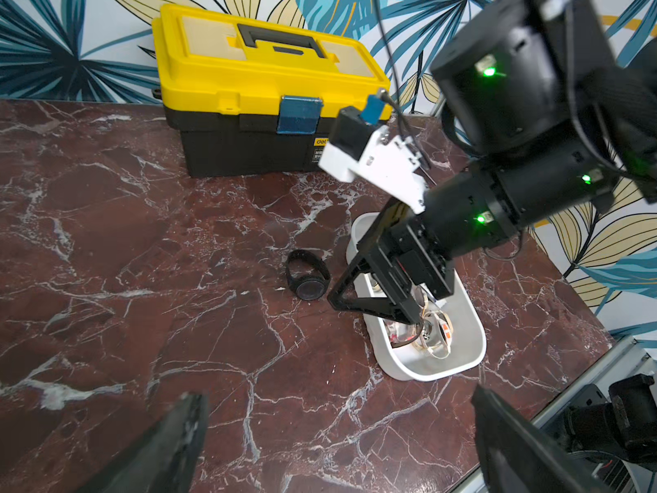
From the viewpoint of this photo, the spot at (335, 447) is 32.4 centimeters away.
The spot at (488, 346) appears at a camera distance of 45.9 centimeters.
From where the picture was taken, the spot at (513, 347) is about 47.2 centimeters away.
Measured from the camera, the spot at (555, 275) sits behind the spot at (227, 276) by 21.4 centimeters.
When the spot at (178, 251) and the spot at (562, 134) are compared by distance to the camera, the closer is the spot at (562, 134).
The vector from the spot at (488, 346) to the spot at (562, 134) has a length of 40.2 centimeters.
